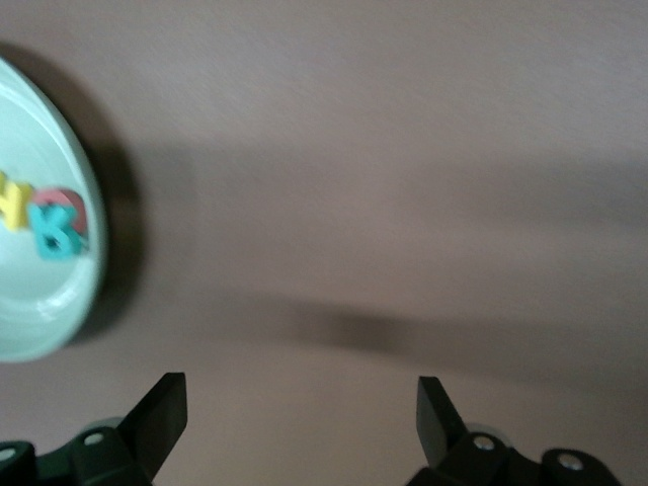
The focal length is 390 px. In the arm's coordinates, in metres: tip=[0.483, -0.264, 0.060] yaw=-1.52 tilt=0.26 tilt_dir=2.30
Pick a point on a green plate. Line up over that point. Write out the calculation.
Green plate: pixel (46, 304)
Where the gripper would land: (332, 327)
Offset right in the image ≈ -0.191 m
Offset up in the image ≈ 0.005 m
Image right, in the arm's axes = (cos(yaw), sin(yaw)) = (cos(-1.52), sin(-1.52)) = (0.051, -0.999)
Image up, in the arm's axes = (-sin(yaw), cos(yaw)) = (0.999, 0.051)
Move = offset right × image right + offset up × image up = -0.191 × (0.051, -0.999) + 0.005 × (0.999, 0.051) = (-0.005, 0.191) m
Target = tip + move = (0.483, -0.264) + (-0.005, 0.191) = (0.478, -0.073) m
Distance to move = √((-0.005)² + 0.191²) = 0.191 m
Already lined up (within 0.02 m)? 0.191 ≥ 0.02, so no
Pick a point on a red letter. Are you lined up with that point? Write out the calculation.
Red letter: pixel (69, 200)
Where the gripper would land: (332, 327)
Offset right in the image ≈ -0.153 m
Offset up in the image ≈ 0.074 m
Image right, in the arm's axes = (cos(yaw), sin(yaw)) = (cos(-1.52), sin(-1.52)) = (0.051, -0.999)
Image up, in the arm's axes = (-sin(yaw), cos(yaw)) = (0.999, 0.051)
Move = offset right × image right + offset up × image up = -0.153 × (0.051, -0.999) + 0.074 × (0.999, 0.051) = (0.066, 0.157) m
Target = tip + move = (0.483, -0.264) + (0.066, 0.157) = (0.549, -0.107) m
Distance to move = √(0.066² + 0.157²) = 0.170 m
Lined up (within 0.02 m)? 0.170 ≥ 0.02, so no
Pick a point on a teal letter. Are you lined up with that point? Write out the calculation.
Teal letter: pixel (58, 232)
Where the gripper would land: (332, 327)
Offset right in the image ≈ -0.157 m
Offset up in the image ≈ 0.057 m
Image right, in the arm's axes = (cos(yaw), sin(yaw)) = (cos(-1.52), sin(-1.52)) = (0.051, -0.999)
Image up, in the arm's axes = (-sin(yaw), cos(yaw)) = (0.999, 0.051)
Move = offset right × image right + offset up × image up = -0.157 × (0.051, -0.999) + 0.057 × (0.999, 0.051) = (0.049, 0.160) m
Target = tip + move = (0.483, -0.264) + (0.049, 0.160) = (0.532, -0.104) m
Distance to move = √(0.049² + 0.160²) = 0.167 m
Lined up (within 0.02 m)? 0.167 ≥ 0.02, so no
